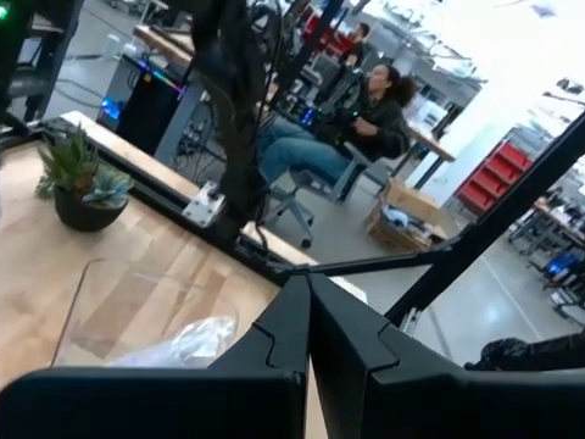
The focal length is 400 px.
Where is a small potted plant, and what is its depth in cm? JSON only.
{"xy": [88, 188], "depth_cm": 53.1}
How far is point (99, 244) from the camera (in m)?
0.581
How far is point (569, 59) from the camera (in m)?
4.085
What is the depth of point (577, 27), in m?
4.013
